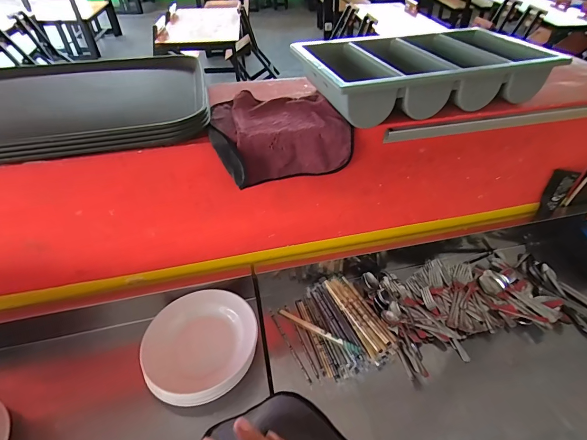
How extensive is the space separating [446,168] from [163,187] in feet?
1.995

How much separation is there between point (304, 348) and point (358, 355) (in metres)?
0.122

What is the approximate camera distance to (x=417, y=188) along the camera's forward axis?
0.792m

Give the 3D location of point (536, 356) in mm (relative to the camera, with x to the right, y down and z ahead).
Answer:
(563, 316, 761)

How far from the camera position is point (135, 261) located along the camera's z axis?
77.8 centimetres

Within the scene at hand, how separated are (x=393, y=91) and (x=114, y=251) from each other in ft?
2.096

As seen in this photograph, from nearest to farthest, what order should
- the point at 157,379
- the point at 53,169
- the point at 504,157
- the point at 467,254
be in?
the point at 53,169 < the point at 157,379 < the point at 504,157 < the point at 467,254

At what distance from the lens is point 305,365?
72.9cm

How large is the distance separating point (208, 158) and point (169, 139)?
0.072m

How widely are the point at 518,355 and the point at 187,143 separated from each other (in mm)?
845

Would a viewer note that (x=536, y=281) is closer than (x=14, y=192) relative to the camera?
No

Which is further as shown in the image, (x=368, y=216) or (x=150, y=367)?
(x=368, y=216)

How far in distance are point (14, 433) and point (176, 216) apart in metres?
0.504

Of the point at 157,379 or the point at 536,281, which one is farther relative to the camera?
the point at 536,281

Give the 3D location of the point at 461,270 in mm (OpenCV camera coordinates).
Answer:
(430, 131, 858)

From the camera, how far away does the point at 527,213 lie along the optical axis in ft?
3.050

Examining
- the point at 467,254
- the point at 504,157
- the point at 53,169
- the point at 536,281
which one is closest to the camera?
the point at 53,169

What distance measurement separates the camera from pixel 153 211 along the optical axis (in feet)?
2.281

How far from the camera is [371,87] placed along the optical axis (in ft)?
1.896

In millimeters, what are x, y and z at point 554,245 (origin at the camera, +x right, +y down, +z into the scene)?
(721, 70, 903)

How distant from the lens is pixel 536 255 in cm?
95.8

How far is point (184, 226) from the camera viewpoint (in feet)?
2.419

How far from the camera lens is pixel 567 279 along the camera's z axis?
94.8 cm
